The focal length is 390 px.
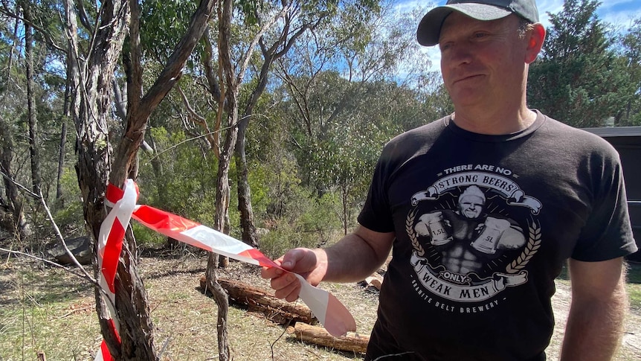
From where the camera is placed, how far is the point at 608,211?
1.17 metres

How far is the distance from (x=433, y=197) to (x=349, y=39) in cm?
1250

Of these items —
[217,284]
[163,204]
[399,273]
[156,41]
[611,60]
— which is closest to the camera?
[399,273]

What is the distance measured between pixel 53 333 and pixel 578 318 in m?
4.47

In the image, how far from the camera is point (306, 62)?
15773 millimetres

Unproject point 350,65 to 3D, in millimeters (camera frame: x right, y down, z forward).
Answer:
(1351, -5172, 17297)

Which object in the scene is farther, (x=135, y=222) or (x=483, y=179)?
(x=135, y=222)

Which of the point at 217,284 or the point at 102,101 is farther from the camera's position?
the point at 217,284

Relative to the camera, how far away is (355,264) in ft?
5.17

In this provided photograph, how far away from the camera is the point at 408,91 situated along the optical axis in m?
21.6

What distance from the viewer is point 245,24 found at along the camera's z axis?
761 cm

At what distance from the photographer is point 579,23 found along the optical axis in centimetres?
1877

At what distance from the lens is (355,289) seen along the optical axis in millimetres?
6277

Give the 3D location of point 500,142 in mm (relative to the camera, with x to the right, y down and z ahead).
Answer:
(606, -127, 1295)

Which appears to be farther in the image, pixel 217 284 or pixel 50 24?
pixel 50 24

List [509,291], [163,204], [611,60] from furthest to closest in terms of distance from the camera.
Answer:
[611,60]
[163,204]
[509,291]

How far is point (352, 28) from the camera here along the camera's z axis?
1095cm

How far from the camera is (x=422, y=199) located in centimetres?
134

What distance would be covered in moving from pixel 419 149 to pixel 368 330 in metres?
3.94

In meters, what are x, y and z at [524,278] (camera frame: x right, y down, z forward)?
(0.63, 0.30, 1.19)

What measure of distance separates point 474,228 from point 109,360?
1453 mm

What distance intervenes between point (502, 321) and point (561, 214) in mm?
371

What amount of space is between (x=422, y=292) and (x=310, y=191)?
405 inches
